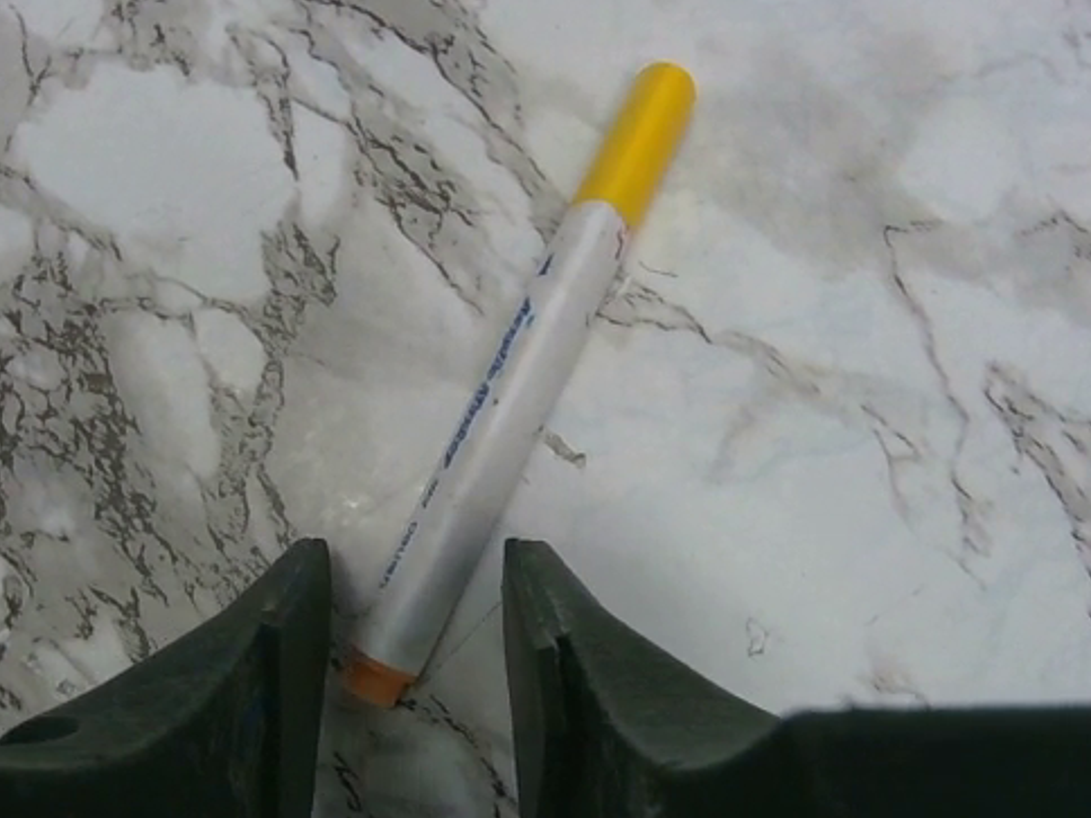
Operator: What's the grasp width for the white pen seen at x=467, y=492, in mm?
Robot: 13 mm, roughly.
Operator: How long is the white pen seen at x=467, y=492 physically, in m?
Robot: Around 0.125 m long.
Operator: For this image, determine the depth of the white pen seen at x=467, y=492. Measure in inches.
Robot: Somewhere near 6.0 in.
